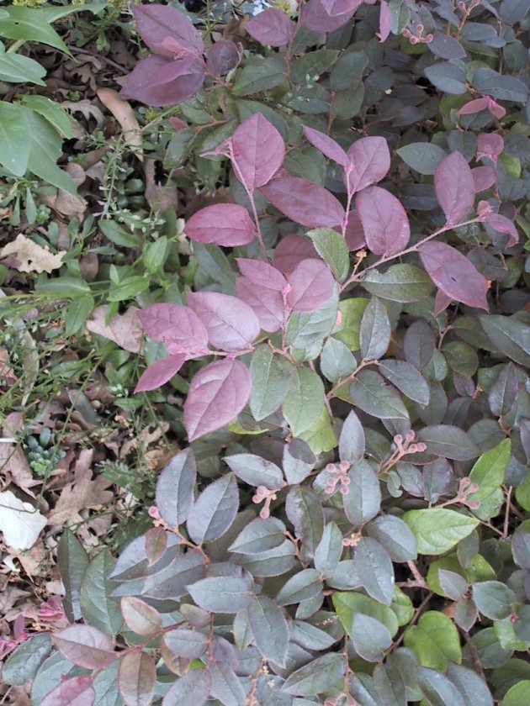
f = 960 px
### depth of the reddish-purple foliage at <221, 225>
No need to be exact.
19 inches

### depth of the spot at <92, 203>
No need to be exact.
31 inches

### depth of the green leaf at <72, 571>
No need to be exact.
21 inches

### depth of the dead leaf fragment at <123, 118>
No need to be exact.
31 inches

